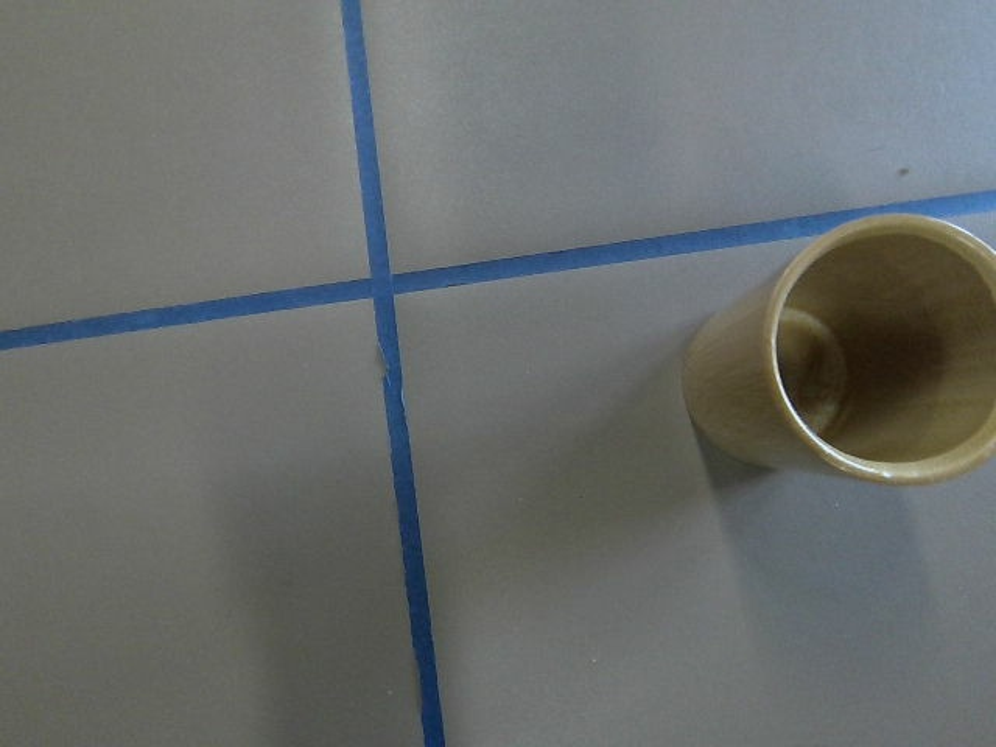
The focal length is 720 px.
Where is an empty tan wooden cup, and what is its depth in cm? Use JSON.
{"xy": [839, 350], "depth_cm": 33.5}
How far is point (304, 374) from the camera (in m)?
0.357
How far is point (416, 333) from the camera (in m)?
0.356
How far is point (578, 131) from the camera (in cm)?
36.0
